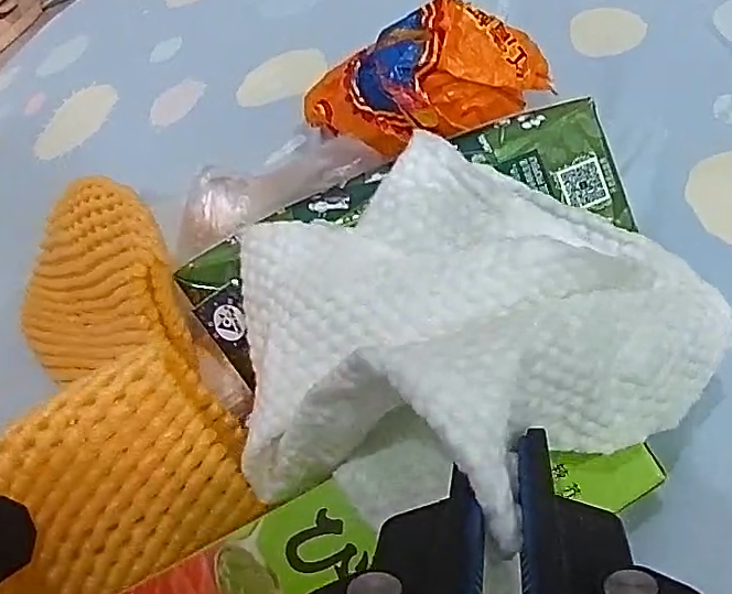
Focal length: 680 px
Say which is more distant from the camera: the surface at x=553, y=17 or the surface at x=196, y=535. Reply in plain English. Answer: Between the surface at x=553, y=17 and the surface at x=196, y=535, the more distant from the lens is the surface at x=553, y=17.
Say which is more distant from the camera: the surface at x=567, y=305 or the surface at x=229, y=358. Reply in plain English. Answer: Between the surface at x=567, y=305 and the surface at x=229, y=358, the more distant from the lens is the surface at x=229, y=358.
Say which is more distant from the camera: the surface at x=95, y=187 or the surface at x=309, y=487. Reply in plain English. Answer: Between the surface at x=95, y=187 and the surface at x=309, y=487, the more distant from the lens is the surface at x=95, y=187.
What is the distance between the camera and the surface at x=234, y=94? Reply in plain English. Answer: From the viewpoint of this photo, the surface at x=234, y=94 is 32.8 cm away.
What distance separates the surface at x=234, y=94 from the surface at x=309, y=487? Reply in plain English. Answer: The 3D distance between the surface at x=234, y=94 and the surface at x=309, y=487 comes to 23.5 cm.
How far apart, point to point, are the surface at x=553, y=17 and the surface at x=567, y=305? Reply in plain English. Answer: The 3D distance between the surface at x=553, y=17 and the surface at x=567, y=305 comes to 20.5 cm.
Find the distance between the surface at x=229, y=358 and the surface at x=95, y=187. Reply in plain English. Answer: The estimated distance from the surface at x=95, y=187 to the surface at x=229, y=358 is 8.1 cm.
